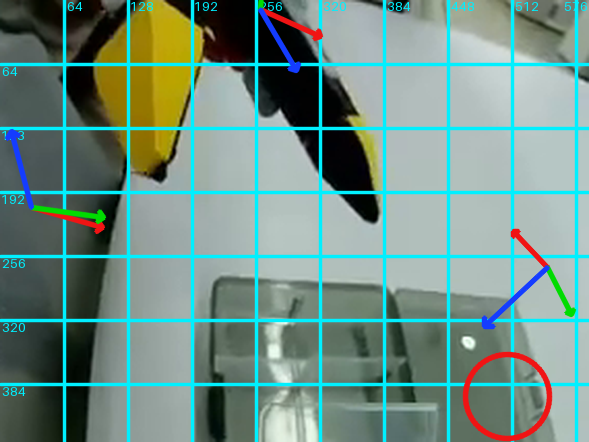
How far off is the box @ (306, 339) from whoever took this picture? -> Roughly 296 millimeters.
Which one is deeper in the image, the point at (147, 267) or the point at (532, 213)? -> The point at (532, 213).
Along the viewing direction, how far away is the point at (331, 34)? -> Roughly 617 millimeters.
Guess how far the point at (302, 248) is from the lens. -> Roughly 350 millimeters.
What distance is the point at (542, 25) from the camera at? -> Roughly 3889 millimeters.
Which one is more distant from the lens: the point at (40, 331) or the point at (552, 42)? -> The point at (552, 42).
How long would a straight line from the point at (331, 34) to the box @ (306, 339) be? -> Roughly 488 millimeters.
